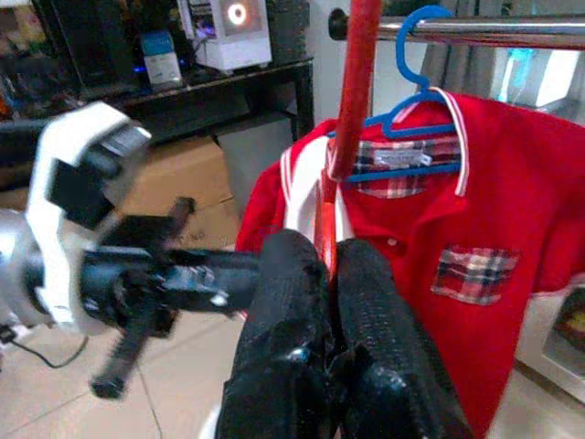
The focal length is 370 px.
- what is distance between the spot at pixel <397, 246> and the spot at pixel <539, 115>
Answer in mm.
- About 191 mm, straight-line.
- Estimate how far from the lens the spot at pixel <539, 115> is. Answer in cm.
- Approximately 36.1 cm.
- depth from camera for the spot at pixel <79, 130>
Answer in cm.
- About 14.4 cm from the camera.
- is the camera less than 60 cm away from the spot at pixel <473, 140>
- Yes
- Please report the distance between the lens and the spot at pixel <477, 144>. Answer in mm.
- It's about 353 mm away.
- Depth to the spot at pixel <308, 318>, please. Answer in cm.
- Approximately 6.2 cm.
